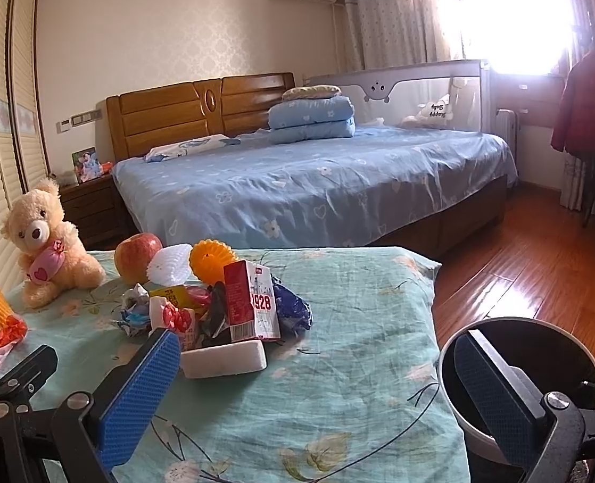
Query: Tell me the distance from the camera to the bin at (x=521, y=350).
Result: Approx. 34 centimeters
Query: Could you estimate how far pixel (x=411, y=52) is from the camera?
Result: Approx. 255 centimeters
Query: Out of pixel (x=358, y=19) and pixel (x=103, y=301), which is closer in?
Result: Pixel (x=103, y=301)
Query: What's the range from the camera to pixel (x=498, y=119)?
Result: Approx. 187 centimeters
